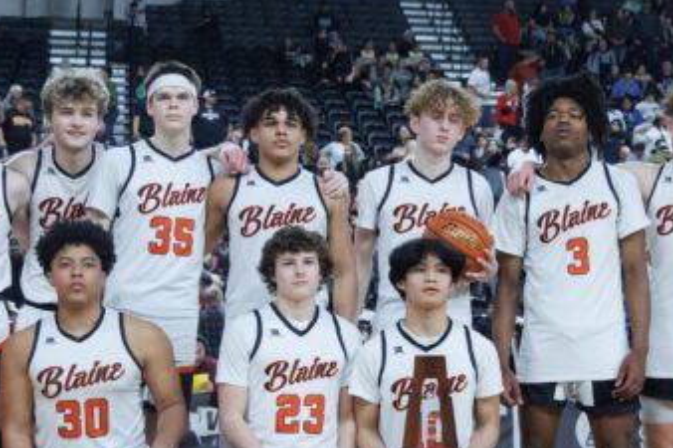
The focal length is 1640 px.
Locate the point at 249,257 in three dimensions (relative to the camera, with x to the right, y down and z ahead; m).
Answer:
(-0.35, 0.14, 6.60)

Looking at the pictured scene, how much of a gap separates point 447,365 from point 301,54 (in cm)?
1864

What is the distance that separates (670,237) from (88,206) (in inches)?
89.9

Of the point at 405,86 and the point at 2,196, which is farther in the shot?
the point at 405,86

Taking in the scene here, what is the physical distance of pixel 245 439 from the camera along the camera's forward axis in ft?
19.6

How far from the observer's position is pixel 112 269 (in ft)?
20.9

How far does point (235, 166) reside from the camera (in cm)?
658

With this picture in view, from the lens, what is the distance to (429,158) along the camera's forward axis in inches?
262

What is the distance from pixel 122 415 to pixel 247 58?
1799cm

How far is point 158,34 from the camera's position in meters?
25.6

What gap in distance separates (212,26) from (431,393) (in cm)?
1898

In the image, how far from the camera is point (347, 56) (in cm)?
2417

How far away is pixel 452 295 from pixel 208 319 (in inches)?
262

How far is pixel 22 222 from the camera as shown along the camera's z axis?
21.9 feet

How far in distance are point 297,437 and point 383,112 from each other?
1617 centimetres

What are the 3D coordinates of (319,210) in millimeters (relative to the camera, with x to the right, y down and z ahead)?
(-68, -56, 6628)

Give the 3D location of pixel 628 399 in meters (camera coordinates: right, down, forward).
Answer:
(1.10, 0.66, 6.23)

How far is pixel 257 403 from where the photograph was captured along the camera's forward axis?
6.12 meters

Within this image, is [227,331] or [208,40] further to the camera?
[208,40]

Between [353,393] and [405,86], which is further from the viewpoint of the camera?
[405,86]

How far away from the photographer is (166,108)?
6.56m
